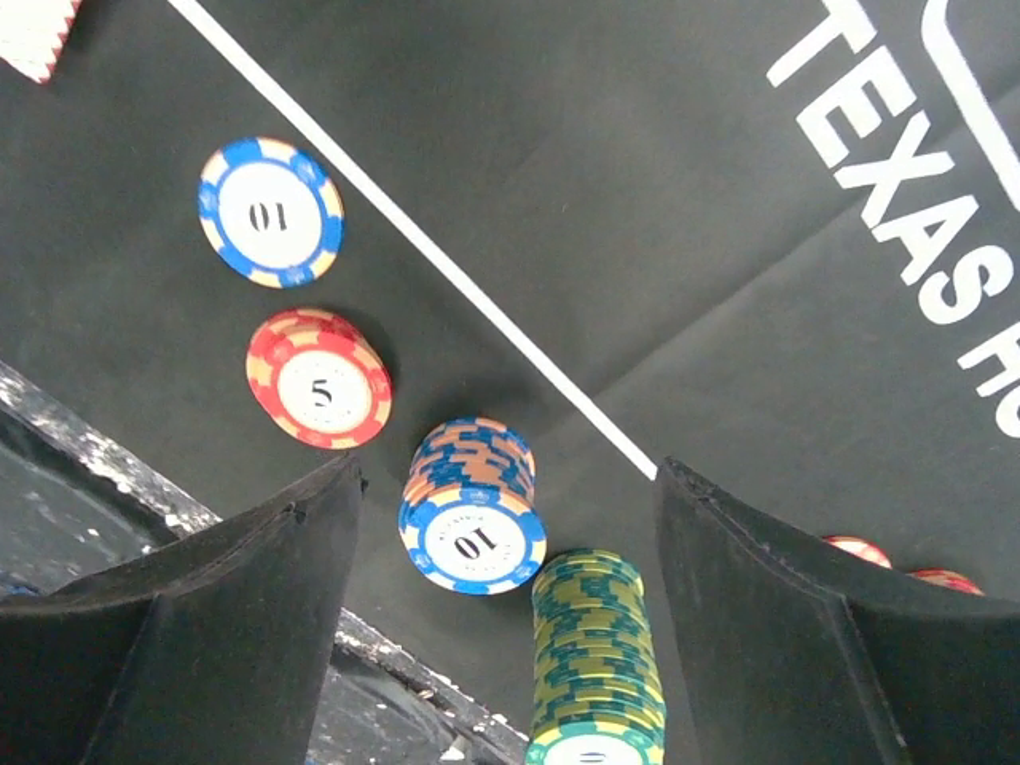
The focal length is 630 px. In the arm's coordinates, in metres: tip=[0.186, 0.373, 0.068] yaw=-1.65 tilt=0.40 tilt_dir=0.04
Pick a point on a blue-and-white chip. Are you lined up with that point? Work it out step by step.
Blue-and-white chip: pixel (271, 207)
Spot straight below the gripper: (514, 377)
Gap right in the picture ≈ -0.066 m
Gap up in the picture ≈ 0.052 m
Picture right, in the arm's axes = (cos(yaw), sin(yaw)) = (cos(-1.65), sin(-1.65)) = (-0.079, -0.997)
Picture up, in the arm's axes = (-sin(yaw), cos(yaw)) = (0.997, -0.079)
Move = gap right · picture right + gap up · picture up = -0.066 · (-0.079, -0.997) + 0.052 · (0.997, -0.079) = (0.057, 0.062) m
New position = tip + move = (0.186, 0.373) + (0.057, 0.062) = (0.243, 0.435) m
Length of the move = √(0.057² + 0.062²) = 0.084 m
Lined up (within 0.02 m)? 0.084 ≥ 0.02, so no
